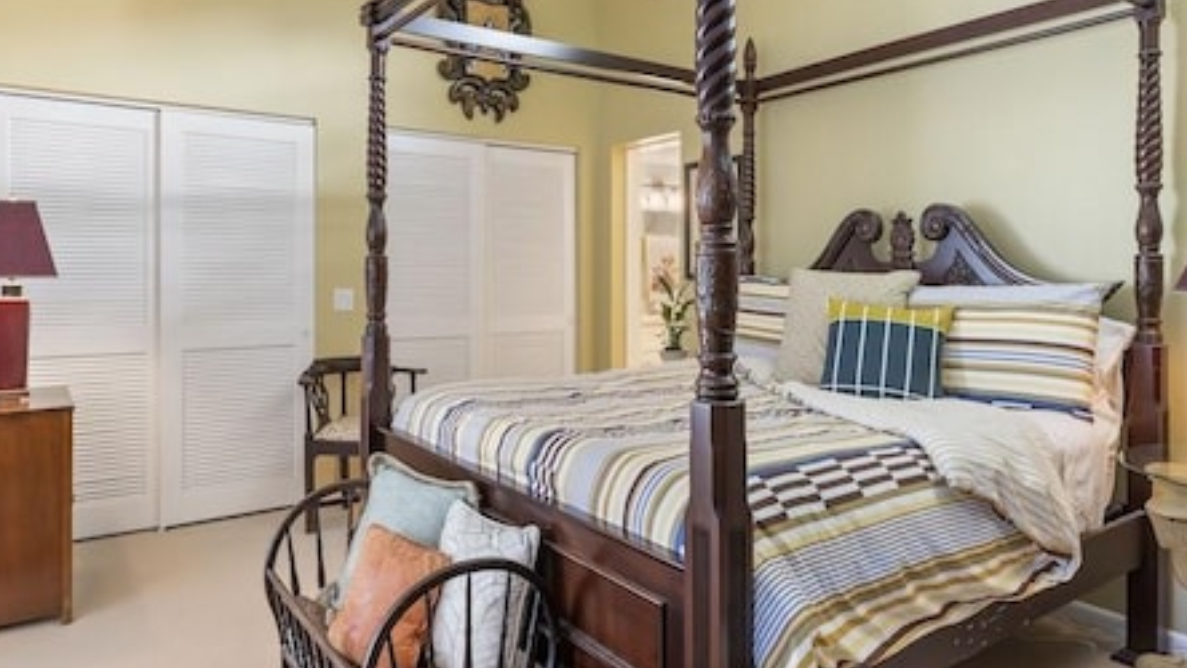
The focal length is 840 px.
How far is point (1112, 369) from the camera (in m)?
2.717
